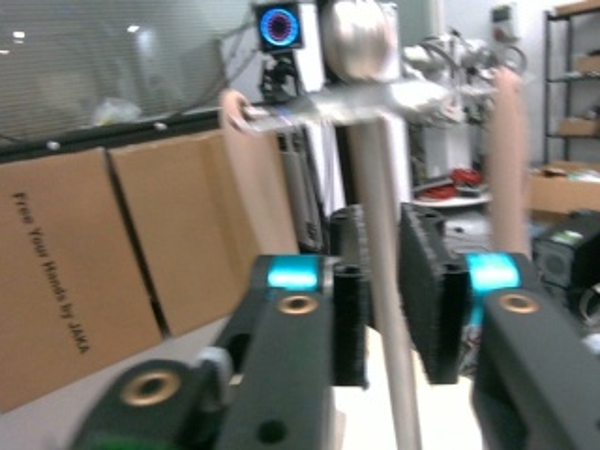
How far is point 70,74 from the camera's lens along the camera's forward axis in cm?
233.6

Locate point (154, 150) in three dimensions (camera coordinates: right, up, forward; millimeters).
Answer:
(-624, 322, 1834)

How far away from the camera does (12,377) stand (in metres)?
1.742

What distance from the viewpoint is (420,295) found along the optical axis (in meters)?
0.086

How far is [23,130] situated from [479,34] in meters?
3.189

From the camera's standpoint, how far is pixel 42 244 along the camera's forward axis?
5.566 feet

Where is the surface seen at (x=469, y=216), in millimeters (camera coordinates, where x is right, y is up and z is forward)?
(1219, 61, 2817)

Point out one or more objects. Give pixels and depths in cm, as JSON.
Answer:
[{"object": "pole", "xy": [374, 169], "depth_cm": 18.7}]

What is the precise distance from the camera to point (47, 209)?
1.683 metres

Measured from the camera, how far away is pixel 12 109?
225.2 cm

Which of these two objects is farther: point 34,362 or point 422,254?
point 34,362

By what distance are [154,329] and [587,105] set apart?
310.5 centimetres

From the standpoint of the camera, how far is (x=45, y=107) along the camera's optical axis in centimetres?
231.9

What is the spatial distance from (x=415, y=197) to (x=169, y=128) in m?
2.182

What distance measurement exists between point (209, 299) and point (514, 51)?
110.91 inches

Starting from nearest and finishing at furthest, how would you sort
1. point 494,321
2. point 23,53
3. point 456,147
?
point 494,321
point 23,53
point 456,147

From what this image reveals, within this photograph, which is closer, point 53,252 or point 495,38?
point 53,252

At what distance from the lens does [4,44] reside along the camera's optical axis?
218.1 centimetres
